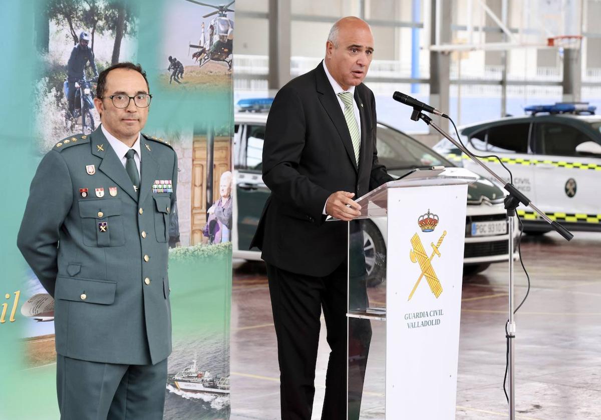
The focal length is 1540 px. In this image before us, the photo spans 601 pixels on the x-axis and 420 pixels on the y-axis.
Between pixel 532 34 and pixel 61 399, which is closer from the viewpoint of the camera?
pixel 61 399

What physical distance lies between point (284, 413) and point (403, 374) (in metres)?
0.92

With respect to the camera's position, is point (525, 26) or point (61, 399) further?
point (525, 26)

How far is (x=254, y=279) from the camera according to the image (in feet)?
48.6

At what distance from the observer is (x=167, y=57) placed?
20.9 feet

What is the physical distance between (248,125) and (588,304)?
370cm

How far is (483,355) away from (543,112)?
9487 millimetres

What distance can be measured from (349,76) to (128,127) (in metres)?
1.51

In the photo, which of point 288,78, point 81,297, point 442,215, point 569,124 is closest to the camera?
point 81,297

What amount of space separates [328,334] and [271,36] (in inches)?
904

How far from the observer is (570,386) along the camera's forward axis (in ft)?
28.1

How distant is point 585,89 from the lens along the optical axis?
3716 cm

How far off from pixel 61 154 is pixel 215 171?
241cm

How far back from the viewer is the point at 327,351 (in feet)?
32.9

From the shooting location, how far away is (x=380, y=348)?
5314mm

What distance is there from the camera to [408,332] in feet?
16.9

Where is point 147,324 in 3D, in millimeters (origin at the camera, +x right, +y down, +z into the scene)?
(-443, 334, 4462)

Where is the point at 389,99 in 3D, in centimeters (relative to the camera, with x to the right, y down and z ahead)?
(184, -227, 3164)

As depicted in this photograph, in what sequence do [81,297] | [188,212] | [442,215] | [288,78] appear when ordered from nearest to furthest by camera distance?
[81,297], [442,215], [188,212], [288,78]

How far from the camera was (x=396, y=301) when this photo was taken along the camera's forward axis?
507 centimetres

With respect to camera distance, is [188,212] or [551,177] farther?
[551,177]

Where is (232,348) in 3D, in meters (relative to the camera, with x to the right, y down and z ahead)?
(-0.45, 0.92, 10.19)

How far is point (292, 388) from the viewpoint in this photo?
596cm
